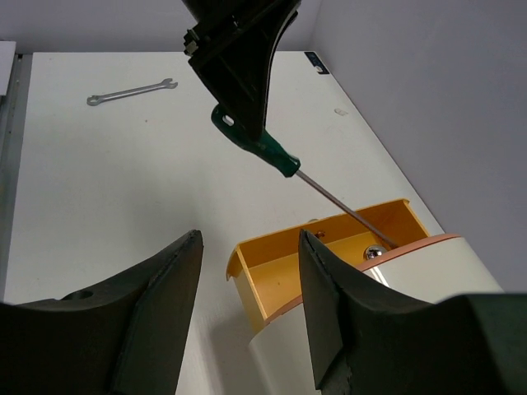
gap fingertips the green-handled screwdriver near (266, 148) (meters): 0.17
